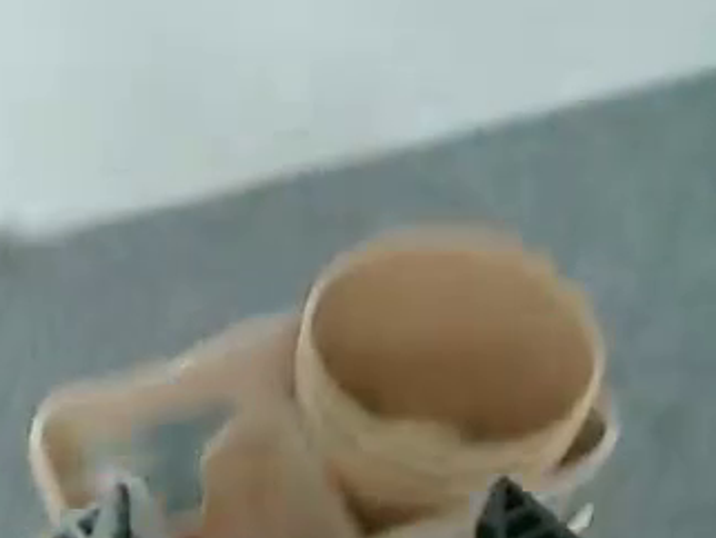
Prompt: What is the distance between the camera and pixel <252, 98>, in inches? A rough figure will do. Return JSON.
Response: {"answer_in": 20}

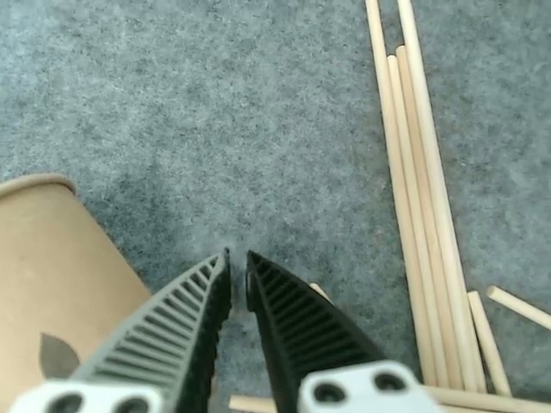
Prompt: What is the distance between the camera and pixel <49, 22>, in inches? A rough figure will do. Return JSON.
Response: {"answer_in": 7}

